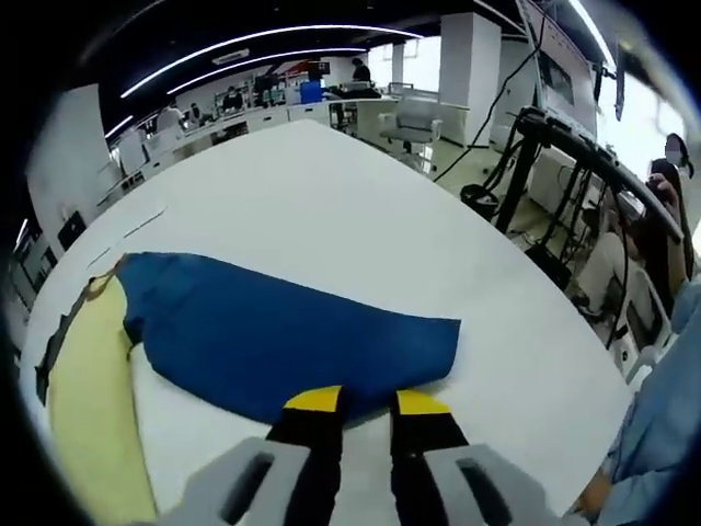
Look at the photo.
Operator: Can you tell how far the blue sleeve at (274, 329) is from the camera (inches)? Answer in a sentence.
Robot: The depth of the blue sleeve at (274, 329) is 5.6 inches.
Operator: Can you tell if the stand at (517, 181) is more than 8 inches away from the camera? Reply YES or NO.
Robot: YES
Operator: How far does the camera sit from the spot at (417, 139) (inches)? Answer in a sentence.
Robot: The spot at (417, 139) is at a depth of 72.7 inches.
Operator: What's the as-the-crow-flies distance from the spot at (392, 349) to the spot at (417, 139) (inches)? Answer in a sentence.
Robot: The spot at (417, 139) lies at a distance from the spot at (392, 349) of about 89.0 inches.
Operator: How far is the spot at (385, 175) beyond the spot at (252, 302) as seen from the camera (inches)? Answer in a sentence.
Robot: Depth-wise, the spot at (385, 175) exceeds the spot at (252, 302) by 6.3 inches.
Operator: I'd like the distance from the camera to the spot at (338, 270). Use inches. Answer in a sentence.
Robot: The camera is separated from the spot at (338, 270) by 7.4 inches.
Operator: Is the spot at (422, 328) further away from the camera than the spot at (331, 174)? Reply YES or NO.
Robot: NO
